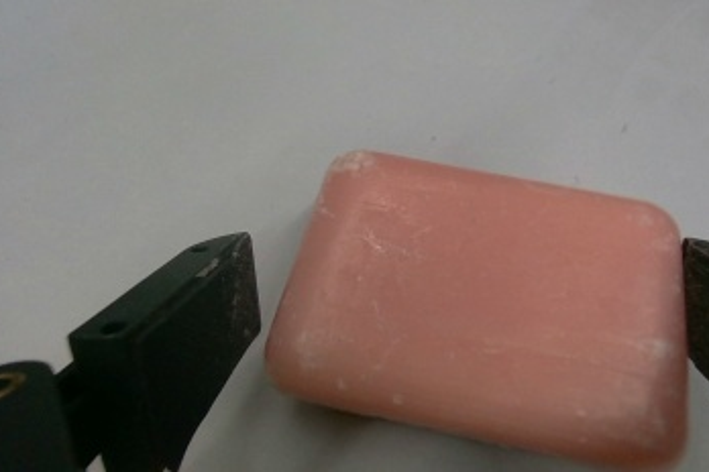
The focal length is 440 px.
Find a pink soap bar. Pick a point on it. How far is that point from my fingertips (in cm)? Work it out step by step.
Where the fingertips would meet: at (455, 257), depth ≈ 11.4 cm
Pink soap bar: at (479, 322), depth ≈ 8.6 cm
Forward = object depth - fingertip depth = 8.6 - 11.4 = -2.8 cm
Right of the fingertips ≈ 0.2 cm
Down from the fingertips ≈ 1.1 cm
Distance = √(forward² + right² + down²) = √((-2.8)² + 0.2² + 1.1²) = 3.0 cm
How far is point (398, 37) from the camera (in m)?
0.153
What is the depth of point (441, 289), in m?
0.088
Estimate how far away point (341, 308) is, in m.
0.087
